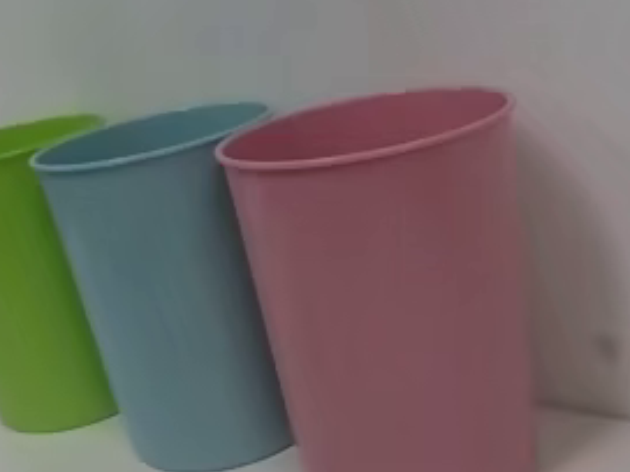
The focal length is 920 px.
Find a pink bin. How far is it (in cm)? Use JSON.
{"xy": [390, 276], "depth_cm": 45.5}
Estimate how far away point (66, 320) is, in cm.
69.4
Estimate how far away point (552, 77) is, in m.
0.521
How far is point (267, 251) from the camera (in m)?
0.479
